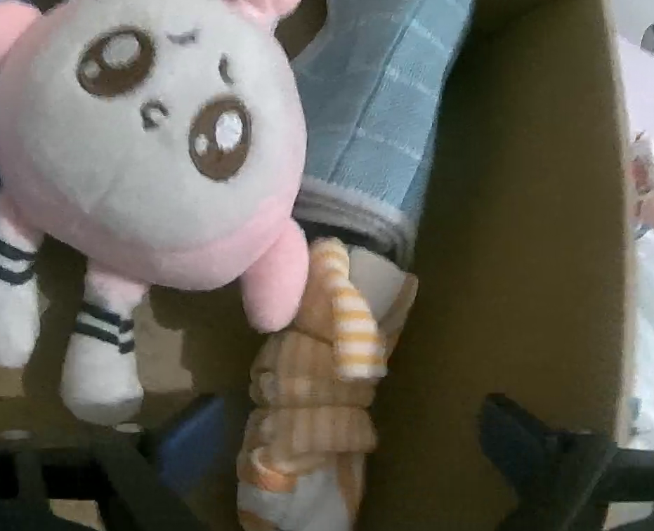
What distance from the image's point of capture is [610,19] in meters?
0.199

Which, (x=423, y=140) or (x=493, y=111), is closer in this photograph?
(x=423, y=140)

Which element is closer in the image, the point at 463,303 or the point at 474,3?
the point at 463,303

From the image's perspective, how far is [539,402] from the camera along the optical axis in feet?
0.476

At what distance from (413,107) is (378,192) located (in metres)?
0.041

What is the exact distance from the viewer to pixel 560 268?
163 mm

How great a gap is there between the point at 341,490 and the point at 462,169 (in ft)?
0.470

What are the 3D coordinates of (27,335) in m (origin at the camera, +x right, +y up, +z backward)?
(-0.087, -0.019, -0.134)

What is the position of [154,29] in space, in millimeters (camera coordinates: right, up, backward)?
(-41, 56, -111)

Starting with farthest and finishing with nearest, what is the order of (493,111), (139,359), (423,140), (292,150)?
(493,111)
(423,140)
(139,359)
(292,150)

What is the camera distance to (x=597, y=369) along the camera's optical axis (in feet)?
0.444

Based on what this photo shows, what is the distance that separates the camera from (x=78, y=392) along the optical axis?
5.37 inches

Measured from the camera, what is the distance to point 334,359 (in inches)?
6.27

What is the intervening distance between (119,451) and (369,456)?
11.8cm

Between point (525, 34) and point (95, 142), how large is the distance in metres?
0.218

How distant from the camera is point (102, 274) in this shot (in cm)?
13.8

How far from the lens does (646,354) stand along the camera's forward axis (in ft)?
0.610

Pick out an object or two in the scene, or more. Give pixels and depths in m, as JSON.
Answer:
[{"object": "cardboard box", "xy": [530, 194], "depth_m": 0.189}, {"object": "striped orange sock", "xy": [313, 384], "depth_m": 0.159}]
